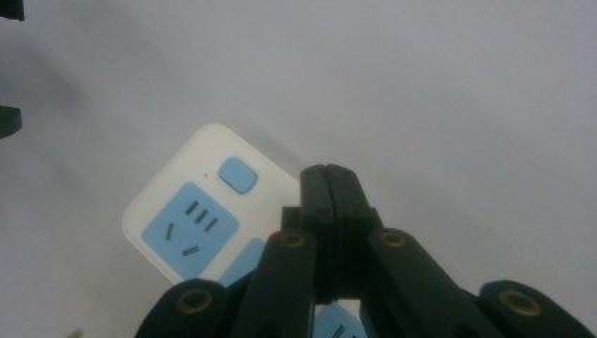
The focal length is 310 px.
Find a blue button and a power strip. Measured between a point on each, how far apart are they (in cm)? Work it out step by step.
Blue button: pixel (237, 173), depth ≈ 14.6 cm
Power strip: pixel (190, 217), depth ≈ 14.2 cm
Difference across the image ≈ 2.9 cm
Depth difference = 14.6 - 14.2 = 0.4 cm
Straight-line distance = √(difference across the image² + depth difference²) = √(2.9² + 0.4²) = 2.9 cm
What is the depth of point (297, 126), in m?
0.183
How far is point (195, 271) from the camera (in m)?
0.135
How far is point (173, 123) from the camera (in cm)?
18.8
